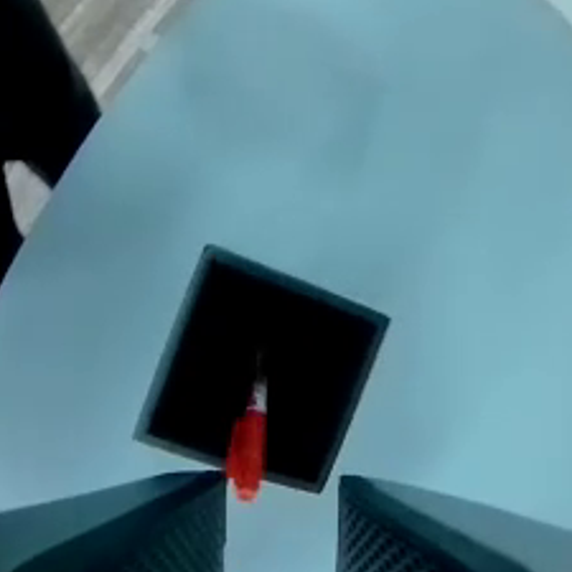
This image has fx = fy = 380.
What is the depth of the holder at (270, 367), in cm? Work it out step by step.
Physical size ≈ 8.3 cm
Edge pixels: (169, 340), (354, 412)
Apparent size = √((354 - 169)² + (412 - 340)²) = 199 px
Distance = focal length · physical size / apparent size = 380 · 8.3 / 199 = 15.8 cm
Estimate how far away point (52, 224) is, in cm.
24.7
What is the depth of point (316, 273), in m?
0.281
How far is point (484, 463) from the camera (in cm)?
31.1
